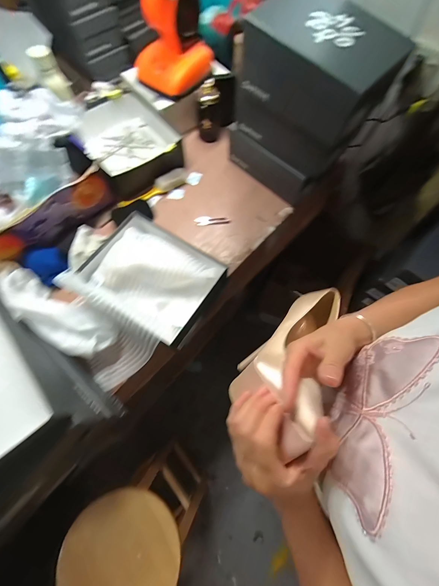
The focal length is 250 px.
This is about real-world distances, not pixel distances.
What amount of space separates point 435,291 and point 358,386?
0.196m

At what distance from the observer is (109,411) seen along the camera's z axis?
0.490m

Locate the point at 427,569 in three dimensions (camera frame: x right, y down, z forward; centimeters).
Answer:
(13.8, 18.3, 15.2)

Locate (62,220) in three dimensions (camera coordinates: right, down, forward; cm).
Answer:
(-42.8, -19.5, 69.4)

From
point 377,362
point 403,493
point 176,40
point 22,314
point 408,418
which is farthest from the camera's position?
point 176,40

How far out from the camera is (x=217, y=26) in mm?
918

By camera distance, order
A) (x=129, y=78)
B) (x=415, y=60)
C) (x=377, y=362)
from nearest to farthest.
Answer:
(x=377, y=362) → (x=415, y=60) → (x=129, y=78)

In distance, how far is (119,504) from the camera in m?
0.587

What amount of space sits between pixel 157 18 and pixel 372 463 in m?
1.103

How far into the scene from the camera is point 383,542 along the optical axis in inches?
7.07

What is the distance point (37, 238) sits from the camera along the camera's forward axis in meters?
0.681

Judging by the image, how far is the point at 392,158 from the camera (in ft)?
2.900

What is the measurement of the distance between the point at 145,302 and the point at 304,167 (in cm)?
61.0

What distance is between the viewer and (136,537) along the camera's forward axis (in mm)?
554

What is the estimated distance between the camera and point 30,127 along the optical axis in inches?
25.94

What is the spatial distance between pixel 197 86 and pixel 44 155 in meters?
0.502

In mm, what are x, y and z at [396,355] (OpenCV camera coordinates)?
(184, 66, 253)

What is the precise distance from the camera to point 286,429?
23.1 centimetres

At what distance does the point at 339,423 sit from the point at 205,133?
94.7 centimetres

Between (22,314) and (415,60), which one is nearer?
(22,314)

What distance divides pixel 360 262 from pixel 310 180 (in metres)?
0.501

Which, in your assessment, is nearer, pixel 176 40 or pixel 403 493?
pixel 403 493

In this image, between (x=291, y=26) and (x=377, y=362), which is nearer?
(x=377, y=362)
